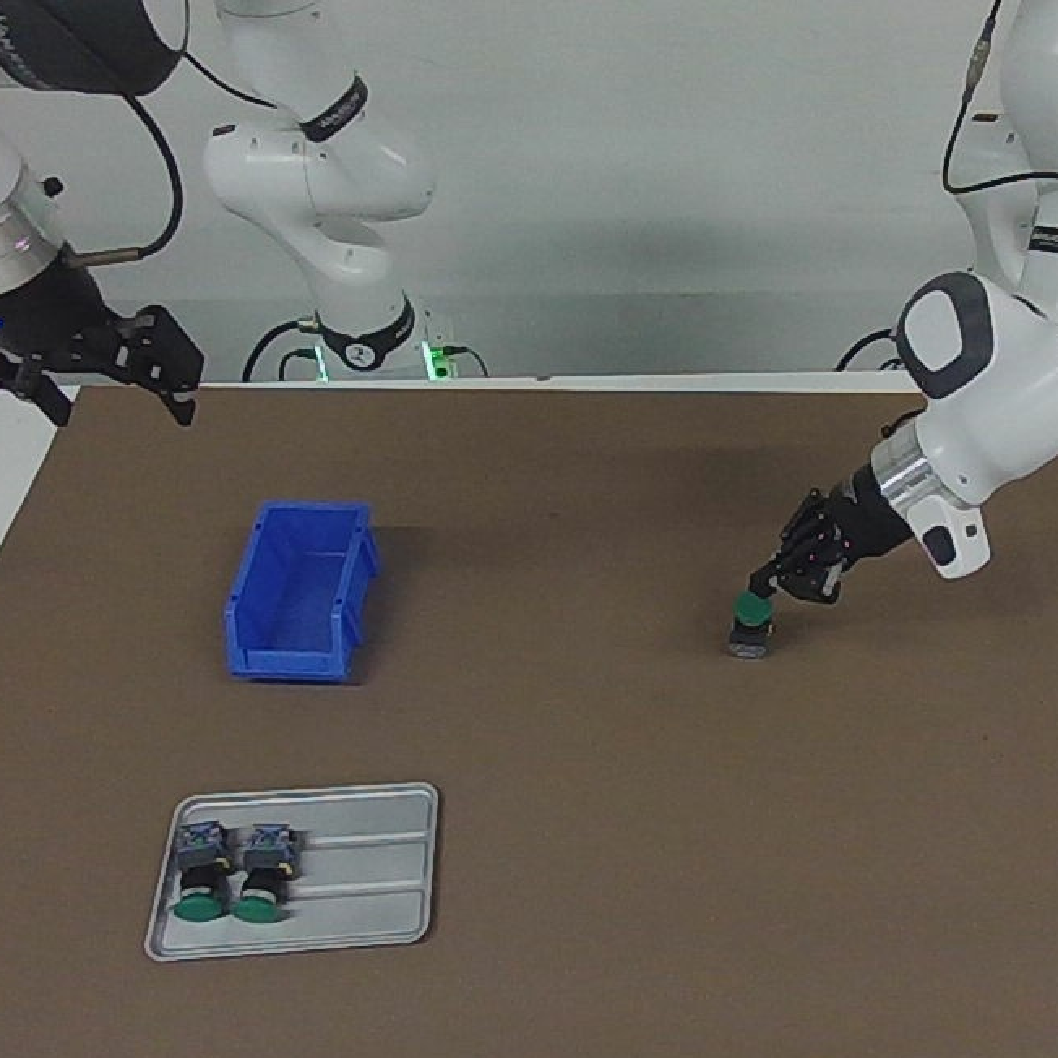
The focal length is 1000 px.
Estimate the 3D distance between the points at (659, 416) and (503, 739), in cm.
46.1
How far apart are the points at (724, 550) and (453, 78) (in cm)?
95.5
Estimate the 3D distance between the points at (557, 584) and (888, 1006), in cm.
52.4
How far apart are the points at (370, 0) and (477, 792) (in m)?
1.188
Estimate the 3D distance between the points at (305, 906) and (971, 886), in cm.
58.4
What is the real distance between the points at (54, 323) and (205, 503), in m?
0.548
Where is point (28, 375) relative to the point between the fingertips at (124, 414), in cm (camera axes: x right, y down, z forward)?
-2.5, -1.4, -7.0
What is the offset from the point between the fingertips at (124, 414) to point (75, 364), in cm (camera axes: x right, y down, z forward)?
1.4, -1.9, -8.1
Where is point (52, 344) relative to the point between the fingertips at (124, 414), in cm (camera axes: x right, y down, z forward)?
2.3, -2.2, -12.0
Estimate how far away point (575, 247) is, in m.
1.798
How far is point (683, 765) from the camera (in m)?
0.951
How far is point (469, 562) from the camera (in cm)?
108.4
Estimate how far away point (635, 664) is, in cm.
101.4
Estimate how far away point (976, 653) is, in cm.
102.8
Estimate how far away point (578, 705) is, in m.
0.987
